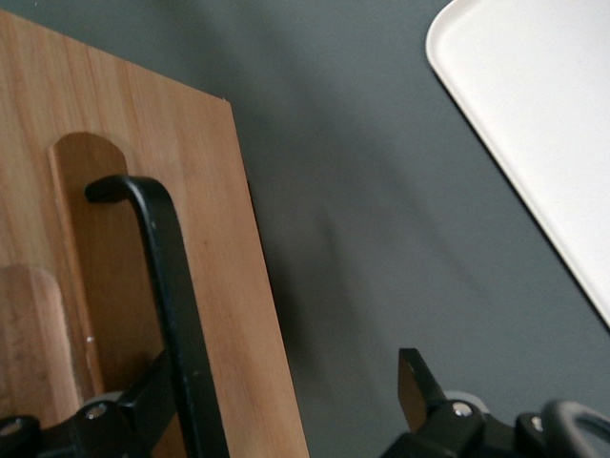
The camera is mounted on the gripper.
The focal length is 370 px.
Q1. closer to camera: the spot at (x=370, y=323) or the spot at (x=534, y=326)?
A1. the spot at (x=534, y=326)

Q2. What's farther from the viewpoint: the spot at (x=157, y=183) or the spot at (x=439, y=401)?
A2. the spot at (x=157, y=183)

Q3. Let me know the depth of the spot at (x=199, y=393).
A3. 11 cm

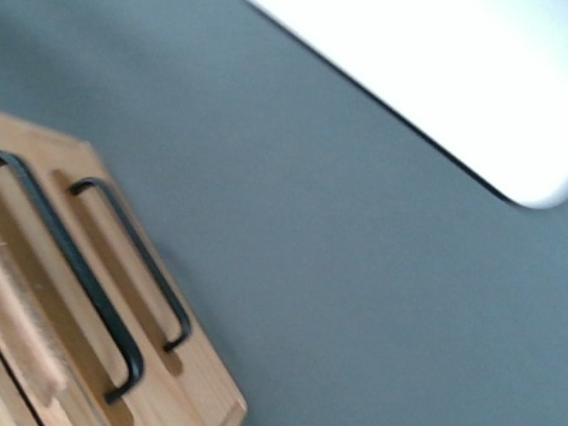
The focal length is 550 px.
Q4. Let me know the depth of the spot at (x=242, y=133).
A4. 58 cm

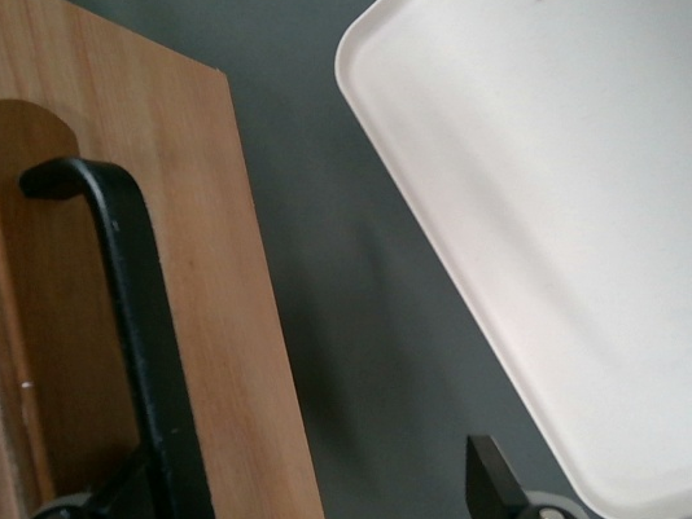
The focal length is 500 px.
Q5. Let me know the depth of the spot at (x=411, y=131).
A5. 36 cm

